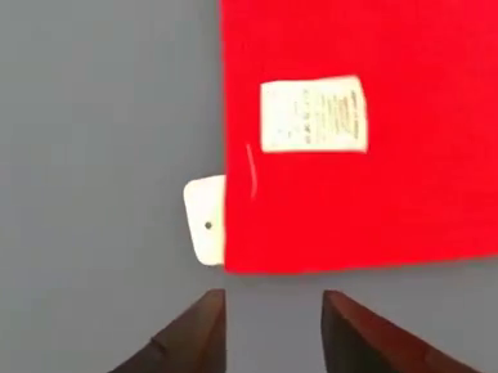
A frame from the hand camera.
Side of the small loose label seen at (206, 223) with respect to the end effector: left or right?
Left, I think.
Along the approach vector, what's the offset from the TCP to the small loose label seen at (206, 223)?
Around 6.5 centimetres to go.
